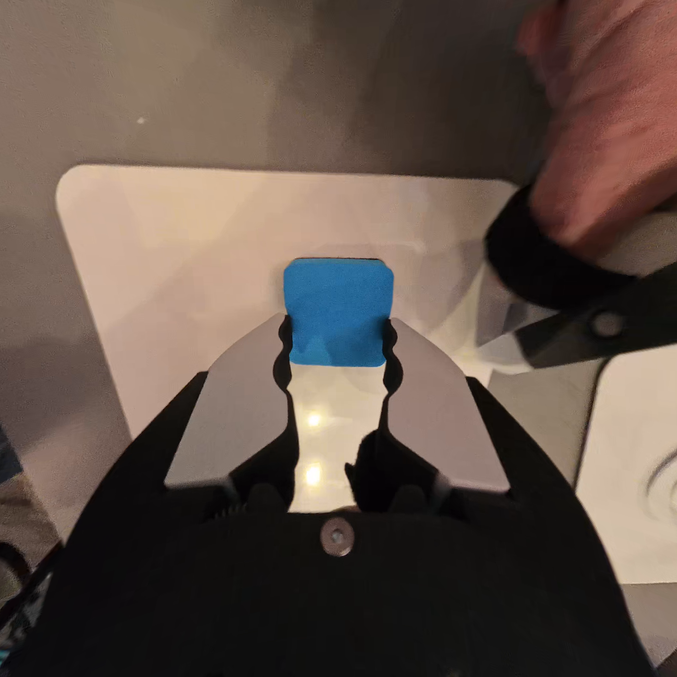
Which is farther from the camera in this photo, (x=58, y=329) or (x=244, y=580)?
(x=58, y=329)

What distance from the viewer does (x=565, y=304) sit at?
3.40 inches

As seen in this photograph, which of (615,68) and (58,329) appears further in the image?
(58,329)

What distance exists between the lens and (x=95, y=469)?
0.209 m

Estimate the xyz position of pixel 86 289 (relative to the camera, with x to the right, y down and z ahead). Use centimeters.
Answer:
(-13.8, -2.7, 15.6)

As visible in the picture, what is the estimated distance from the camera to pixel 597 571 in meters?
0.049

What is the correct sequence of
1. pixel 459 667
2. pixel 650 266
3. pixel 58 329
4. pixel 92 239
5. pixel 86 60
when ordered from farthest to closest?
pixel 58 329 > pixel 92 239 > pixel 86 60 > pixel 650 266 > pixel 459 667

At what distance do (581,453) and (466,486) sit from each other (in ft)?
0.612

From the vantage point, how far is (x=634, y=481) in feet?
0.621

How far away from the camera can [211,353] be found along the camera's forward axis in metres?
0.168

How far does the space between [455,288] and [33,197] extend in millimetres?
214

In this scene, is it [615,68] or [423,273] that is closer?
[615,68]

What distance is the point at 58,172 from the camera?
0.134 meters

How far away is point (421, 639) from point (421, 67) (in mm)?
170

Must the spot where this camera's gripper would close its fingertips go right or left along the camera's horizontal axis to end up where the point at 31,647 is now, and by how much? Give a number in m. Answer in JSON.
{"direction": "left", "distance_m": 0.044}

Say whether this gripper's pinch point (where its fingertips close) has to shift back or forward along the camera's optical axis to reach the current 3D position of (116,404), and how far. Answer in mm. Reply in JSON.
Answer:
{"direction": "forward", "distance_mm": 41}

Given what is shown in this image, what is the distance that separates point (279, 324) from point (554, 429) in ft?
0.604

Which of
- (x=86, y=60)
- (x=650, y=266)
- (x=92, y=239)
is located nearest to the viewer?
(x=650, y=266)

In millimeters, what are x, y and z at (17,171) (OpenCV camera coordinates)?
(-152, -79, 134)

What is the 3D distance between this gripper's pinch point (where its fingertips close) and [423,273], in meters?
0.051

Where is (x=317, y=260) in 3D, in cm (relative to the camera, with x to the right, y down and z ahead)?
(-1.0, -3.5, 12.9)

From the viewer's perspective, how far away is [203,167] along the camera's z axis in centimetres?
13.1

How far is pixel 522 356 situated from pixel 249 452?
3.76 inches

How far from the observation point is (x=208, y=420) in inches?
2.96

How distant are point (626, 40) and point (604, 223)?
0.113 ft

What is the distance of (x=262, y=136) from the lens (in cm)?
12.6

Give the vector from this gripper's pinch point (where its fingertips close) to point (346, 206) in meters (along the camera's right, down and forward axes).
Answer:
(0.005, -0.055, -0.009)
